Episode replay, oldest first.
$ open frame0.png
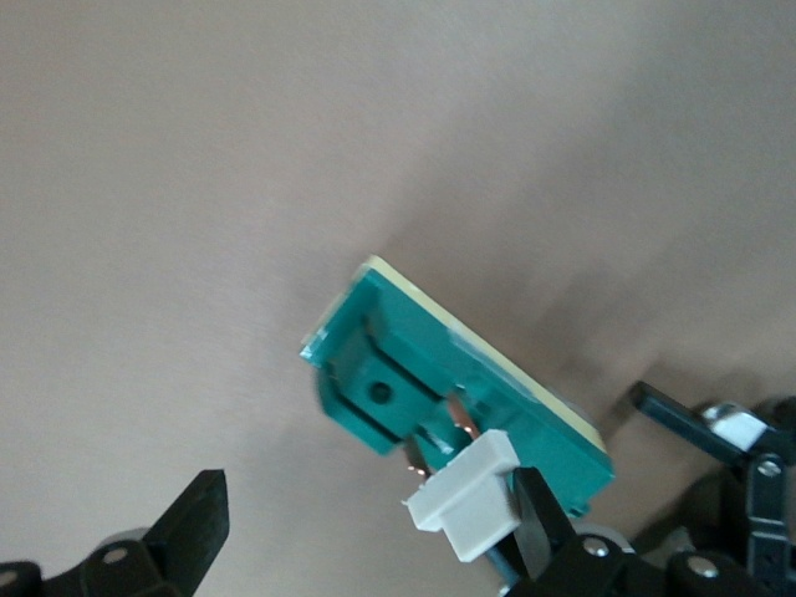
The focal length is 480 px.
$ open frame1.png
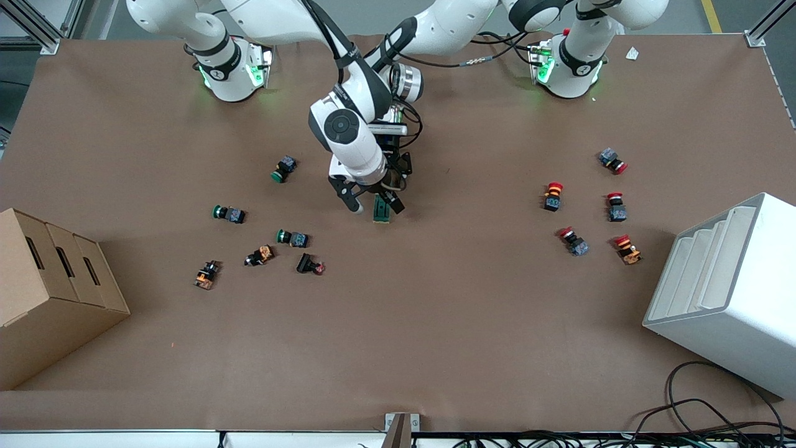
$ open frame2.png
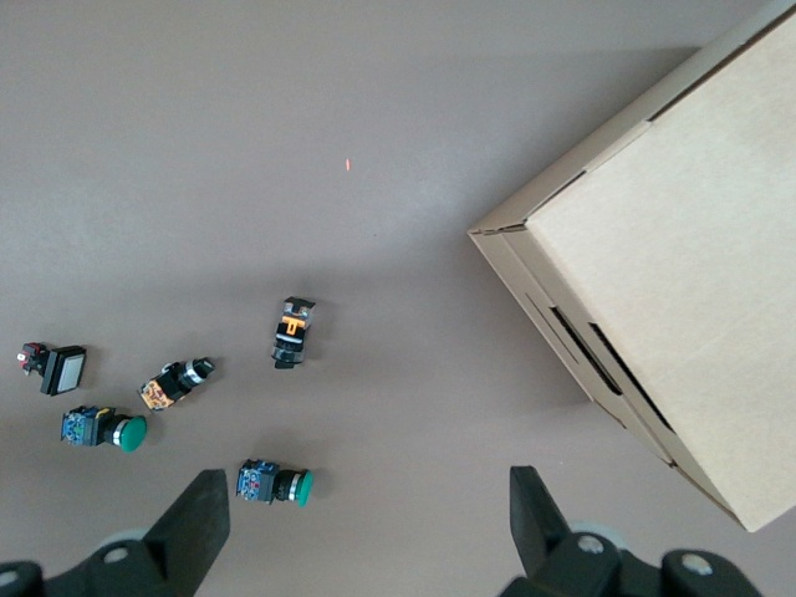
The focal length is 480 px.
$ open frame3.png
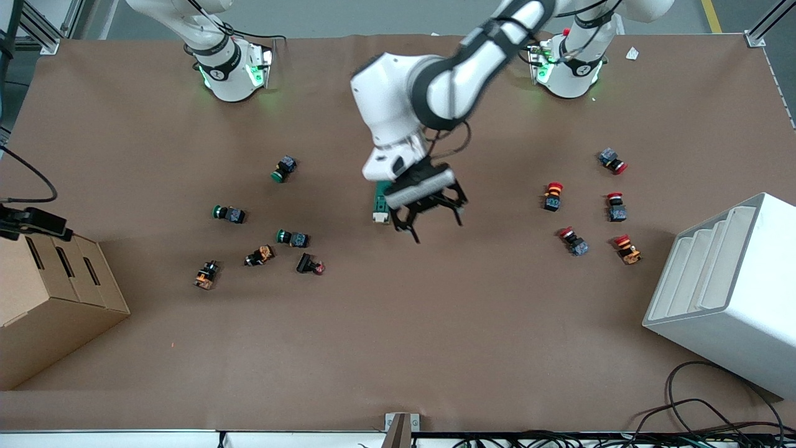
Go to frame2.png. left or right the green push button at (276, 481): Left
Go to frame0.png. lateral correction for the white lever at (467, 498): Right
